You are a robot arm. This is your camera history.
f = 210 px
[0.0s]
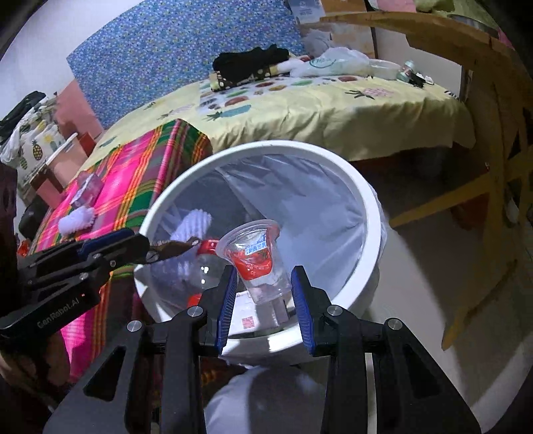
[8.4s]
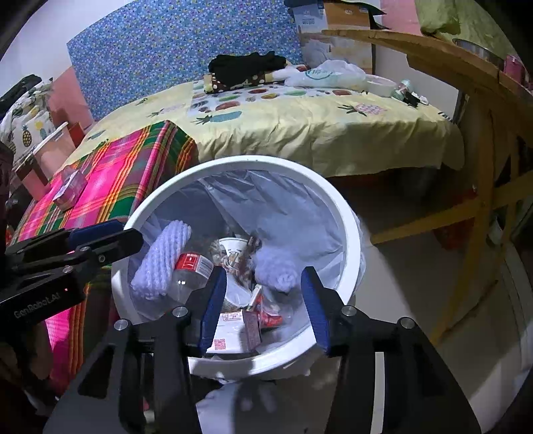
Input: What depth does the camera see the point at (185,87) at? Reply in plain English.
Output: From the viewpoint of this photo, the point at (185,87) is 104.2 centimeters away.
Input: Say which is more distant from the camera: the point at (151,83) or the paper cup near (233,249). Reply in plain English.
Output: Of the point at (151,83) and the paper cup near (233,249), the one farther from the camera is the point at (151,83).
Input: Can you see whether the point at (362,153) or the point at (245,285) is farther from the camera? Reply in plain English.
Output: Of the pair the point at (362,153) and the point at (245,285), the one farther out is the point at (362,153).
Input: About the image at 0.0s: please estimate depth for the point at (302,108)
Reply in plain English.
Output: The camera is separated from the point at (302,108) by 51.1 centimeters.
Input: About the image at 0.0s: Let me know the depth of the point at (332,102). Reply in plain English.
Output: The estimated depth of the point at (332,102) from the camera is 50.9 centimeters.
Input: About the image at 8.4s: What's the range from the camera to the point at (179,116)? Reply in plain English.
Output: The distance between the lens and the point at (179,116) is 68.4 centimeters.
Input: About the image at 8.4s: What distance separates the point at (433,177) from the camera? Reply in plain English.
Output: The camera is separated from the point at (433,177) by 65.4 centimeters.
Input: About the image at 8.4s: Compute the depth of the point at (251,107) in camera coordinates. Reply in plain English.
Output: The estimated depth of the point at (251,107) from the camera is 63.0 centimeters.
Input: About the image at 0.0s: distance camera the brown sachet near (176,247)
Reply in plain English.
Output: The photo places the brown sachet near (176,247) at a depth of 18.0 centimeters.
